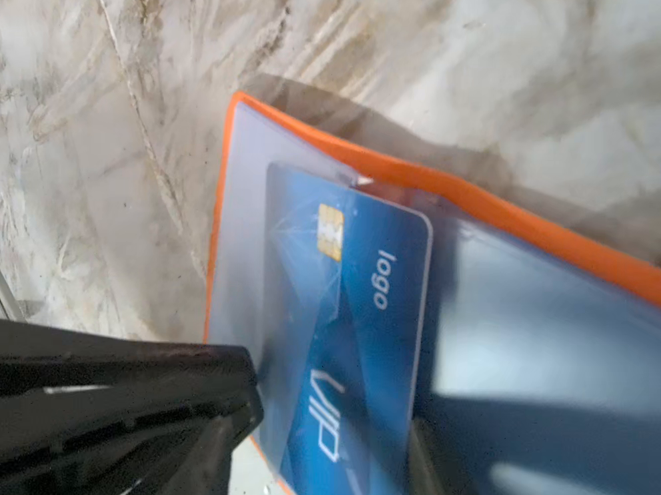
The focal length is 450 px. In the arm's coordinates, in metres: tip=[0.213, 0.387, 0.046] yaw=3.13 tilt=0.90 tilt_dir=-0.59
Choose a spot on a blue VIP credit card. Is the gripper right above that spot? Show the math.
Blue VIP credit card: pixel (354, 344)
Where the gripper would land: (354, 421)
Offset right in the picture ≈ 0.001 m
Offset up in the picture ≈ 0.017 m
Picture right, in the arm's axes = (cos(yaw), sin(yaw)) = (cos(3.13), sin(3.13)) = (-1.000, 0.012)
Picture up, in the arm's axes = (-sin(yaw), cos(yaw)) = (-0.012, -1.000)
Move = offset right × picture right + offset up × picture up = 0.001 × (-1.000, 0.012) + 0.017 × (-0.012, -1.000) = (-0.001, -0.017) m
New position = tip + move = (0.213, 0.387) + (-0.001, -0.017) = (0.212, 0.370) m
Distance to move = √((-0.001)² + (-0.017)²) = 0.017 m
Lined up (within 0.02 m)? 0.017 < 0.02, so yes
